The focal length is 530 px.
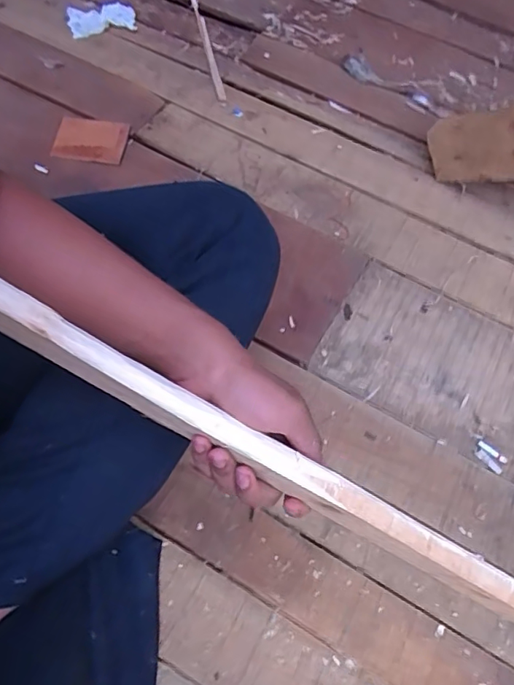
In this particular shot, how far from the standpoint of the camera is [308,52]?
0.940 metres

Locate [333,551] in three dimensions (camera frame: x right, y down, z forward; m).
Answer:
(0.077, 0.210, 0.537)

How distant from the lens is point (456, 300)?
0.706 metres

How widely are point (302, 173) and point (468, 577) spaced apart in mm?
611

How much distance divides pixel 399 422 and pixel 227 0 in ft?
2.852

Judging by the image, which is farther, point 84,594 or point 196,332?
point 84,594

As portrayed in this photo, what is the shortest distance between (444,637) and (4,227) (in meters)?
0.527

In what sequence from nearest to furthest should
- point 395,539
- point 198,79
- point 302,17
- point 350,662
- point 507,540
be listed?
point 395,539 < point 350,662 < point 507,540 < point 198,79 < point 302,17

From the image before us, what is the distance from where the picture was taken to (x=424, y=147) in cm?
82.6

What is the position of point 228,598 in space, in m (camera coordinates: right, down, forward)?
(-0.027, 0.245, 0.512)

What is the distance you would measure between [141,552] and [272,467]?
0.737 ft

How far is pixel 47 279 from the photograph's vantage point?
1.266 feet

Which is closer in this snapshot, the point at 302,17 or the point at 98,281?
the point at 98,281

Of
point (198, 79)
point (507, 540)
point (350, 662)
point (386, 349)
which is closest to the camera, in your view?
point (350, 662)

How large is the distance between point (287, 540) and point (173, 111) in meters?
0.683

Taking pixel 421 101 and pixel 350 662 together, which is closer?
pixel 350 662

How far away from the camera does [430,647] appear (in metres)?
0.499

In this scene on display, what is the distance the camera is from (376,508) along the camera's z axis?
0.362 meters

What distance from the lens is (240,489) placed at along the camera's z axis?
0.369 m

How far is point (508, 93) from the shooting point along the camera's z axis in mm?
982

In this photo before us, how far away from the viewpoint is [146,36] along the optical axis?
931 mm

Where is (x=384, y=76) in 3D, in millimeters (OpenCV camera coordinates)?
(225, -469, 913)

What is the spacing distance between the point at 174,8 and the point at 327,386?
80.7cm
